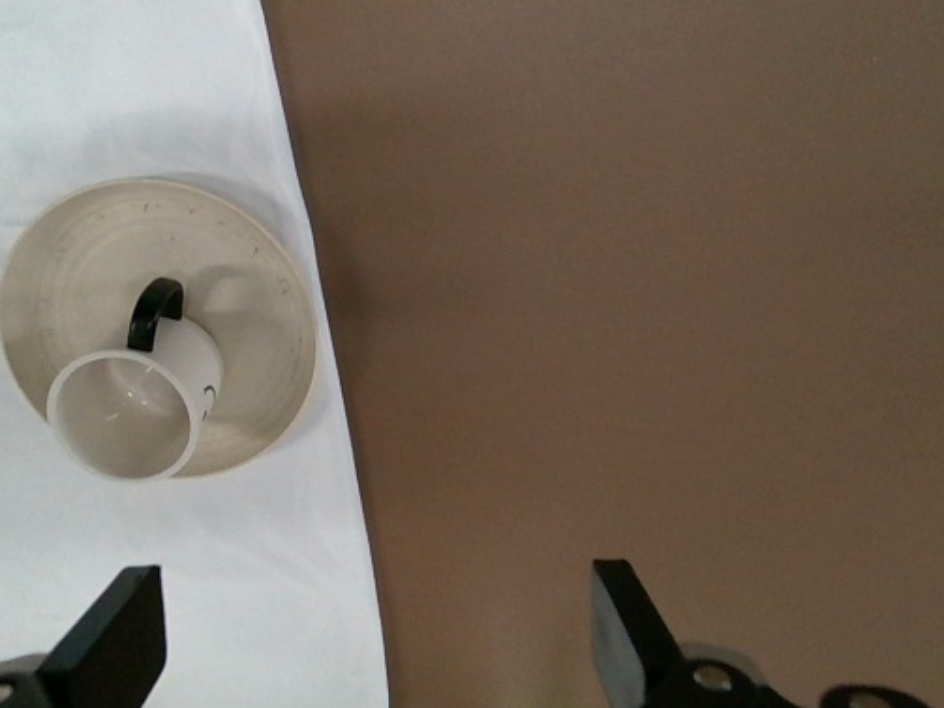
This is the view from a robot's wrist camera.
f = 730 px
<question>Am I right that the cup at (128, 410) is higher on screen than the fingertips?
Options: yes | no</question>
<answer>yes</answer>
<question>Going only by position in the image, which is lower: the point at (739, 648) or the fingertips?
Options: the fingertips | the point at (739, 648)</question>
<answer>the point at (739, 648)</answer>
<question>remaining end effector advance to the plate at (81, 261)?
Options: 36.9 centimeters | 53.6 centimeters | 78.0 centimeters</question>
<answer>36.9 centimeters</answer>
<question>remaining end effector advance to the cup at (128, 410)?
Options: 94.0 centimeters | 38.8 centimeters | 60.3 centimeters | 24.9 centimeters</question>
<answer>38.8 centimeters</answer>
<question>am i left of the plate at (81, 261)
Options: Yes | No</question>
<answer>No</answer>
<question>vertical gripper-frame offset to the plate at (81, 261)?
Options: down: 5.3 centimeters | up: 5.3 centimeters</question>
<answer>up: 5.3 centimeters</answer>
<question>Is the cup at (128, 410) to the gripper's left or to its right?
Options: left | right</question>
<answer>left</answer>
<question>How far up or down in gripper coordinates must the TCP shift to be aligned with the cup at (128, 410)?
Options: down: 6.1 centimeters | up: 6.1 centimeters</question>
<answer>down: 6.1 centimeters</answer>
